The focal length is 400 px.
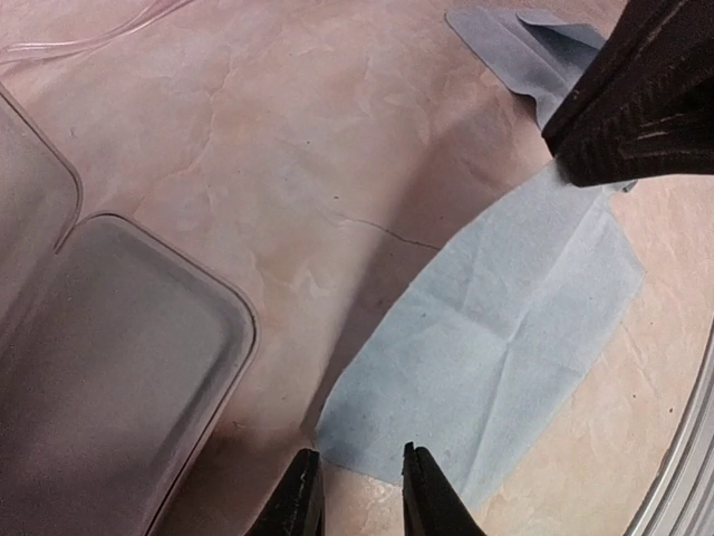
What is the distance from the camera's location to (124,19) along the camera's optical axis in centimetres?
13.5

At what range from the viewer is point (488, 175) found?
156 mm

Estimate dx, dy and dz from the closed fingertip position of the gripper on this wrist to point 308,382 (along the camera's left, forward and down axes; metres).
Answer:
(0.017, 0.025, -0.015)

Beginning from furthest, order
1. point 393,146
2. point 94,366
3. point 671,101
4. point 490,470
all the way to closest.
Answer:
point 393,146 → point 490,470 → point 94,366 → point 671,101

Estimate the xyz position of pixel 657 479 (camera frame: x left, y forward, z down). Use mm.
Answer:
(-156, 143, 110)

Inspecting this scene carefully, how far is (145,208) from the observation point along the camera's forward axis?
120mm

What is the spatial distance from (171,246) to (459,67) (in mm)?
150

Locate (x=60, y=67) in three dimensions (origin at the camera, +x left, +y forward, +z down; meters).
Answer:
(0.131, 0.123, -0.089)

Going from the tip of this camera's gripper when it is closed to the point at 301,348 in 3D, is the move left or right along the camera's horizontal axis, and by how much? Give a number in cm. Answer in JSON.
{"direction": "left", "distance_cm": 1.9}

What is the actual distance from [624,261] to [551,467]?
0.105 meters

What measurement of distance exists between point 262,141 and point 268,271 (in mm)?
49

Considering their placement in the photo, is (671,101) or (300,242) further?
(300,242)

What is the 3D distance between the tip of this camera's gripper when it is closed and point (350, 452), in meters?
0.024

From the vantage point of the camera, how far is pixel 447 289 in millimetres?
130

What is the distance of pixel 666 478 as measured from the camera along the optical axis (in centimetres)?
14.4

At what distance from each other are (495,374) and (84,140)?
0.178m

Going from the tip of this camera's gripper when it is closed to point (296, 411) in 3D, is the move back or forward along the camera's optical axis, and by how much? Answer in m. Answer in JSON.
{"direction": "forward", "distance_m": 0.022}

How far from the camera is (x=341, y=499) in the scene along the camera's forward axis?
11.2cm

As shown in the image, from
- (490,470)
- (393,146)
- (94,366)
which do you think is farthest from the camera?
(393,146)

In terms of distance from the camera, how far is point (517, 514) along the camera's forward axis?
4.85 inches

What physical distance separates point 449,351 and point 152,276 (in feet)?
0.332

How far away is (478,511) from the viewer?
0.121 meters

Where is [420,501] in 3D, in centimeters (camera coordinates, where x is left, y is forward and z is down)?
(-1.3, 7.0, 4.7)

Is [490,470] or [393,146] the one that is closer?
[490,470]

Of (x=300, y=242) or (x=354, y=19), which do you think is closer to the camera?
(x=300, y=242)

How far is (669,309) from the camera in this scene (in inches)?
6.65
